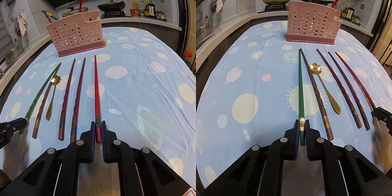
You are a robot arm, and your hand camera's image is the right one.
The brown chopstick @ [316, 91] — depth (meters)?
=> Somewhere near 0.17 m.
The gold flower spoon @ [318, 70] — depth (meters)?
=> Somewhere near 0.18 m.
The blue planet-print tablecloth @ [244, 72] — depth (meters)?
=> Somewhere near 0.18 m.
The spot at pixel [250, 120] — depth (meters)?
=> Somewhere near 0.13 m.
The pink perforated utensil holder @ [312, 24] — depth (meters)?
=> Somewhere near 0.22 m.
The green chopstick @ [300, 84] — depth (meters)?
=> Somewhere near 0.17 m.
